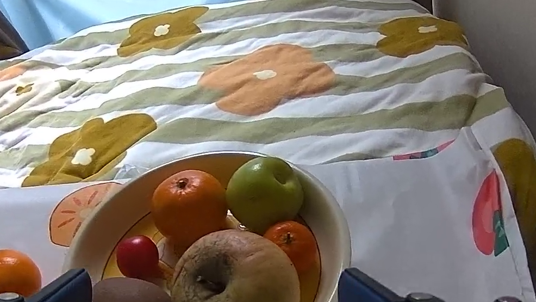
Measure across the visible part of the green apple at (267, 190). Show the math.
Actual size ≈ 5.3 cm
Endpoints: (230, 209), (297, 176)
Size in the image = √((297 − 230)² + (209 − 176)²) = 75 px
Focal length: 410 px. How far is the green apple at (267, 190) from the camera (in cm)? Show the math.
Depth = focal length × actual size ÷ size in the image = 410 × 5.3 ÷ 75 = 29.0 cm
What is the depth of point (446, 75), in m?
0.657
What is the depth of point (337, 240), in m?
0.251
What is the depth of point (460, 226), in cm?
26.0
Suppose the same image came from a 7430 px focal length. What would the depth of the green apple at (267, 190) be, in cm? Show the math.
Depth = focal length × actual size ÷ size in the image = 7430 × 5.3 ÷ 75 = 525.1 cm
